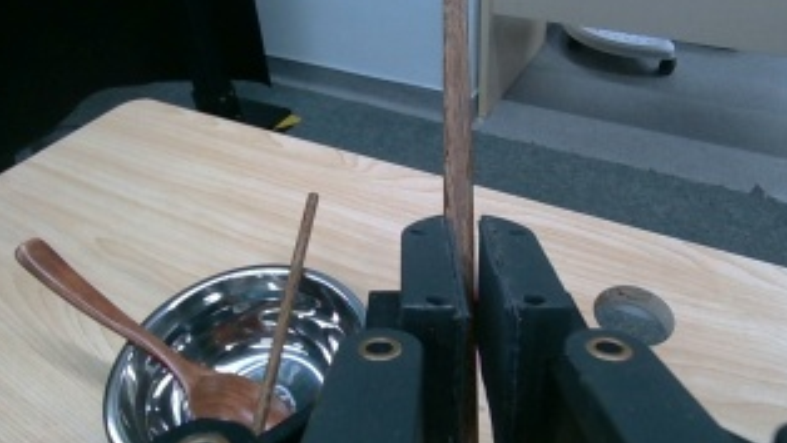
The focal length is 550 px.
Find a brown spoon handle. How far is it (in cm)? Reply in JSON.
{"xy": [41, 259], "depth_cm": 28.5}
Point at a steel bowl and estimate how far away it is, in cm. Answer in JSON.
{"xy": [214, 321], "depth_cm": 31.7}
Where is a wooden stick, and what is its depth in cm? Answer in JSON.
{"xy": [279, 346], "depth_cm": 27.3}
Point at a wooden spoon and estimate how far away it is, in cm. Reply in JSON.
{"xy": [221, 394], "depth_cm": 28.2}
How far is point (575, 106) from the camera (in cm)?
166.1
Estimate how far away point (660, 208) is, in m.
1.299
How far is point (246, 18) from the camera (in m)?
1.395
